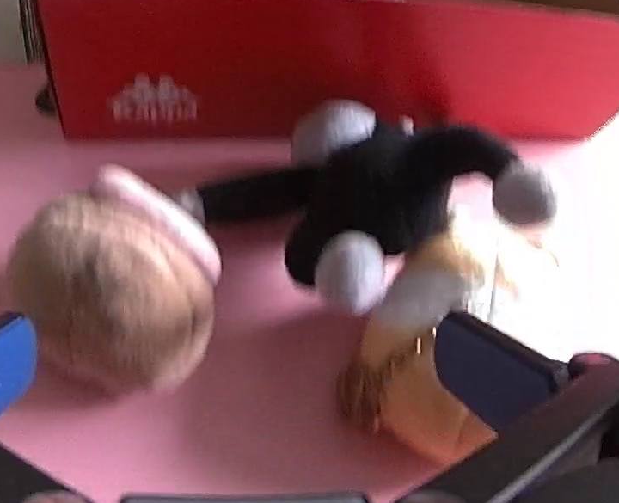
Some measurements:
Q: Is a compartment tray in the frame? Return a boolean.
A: False
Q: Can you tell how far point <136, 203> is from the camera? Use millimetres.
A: Maybe 220 millimeters.
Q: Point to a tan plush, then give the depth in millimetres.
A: <110, 291>, 206 millimeters
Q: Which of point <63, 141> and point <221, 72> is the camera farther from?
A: Looks like point <63, 141>.
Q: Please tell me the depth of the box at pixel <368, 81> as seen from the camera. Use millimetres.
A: The box at pixel <368, 81> sits about 288 millimeters away.
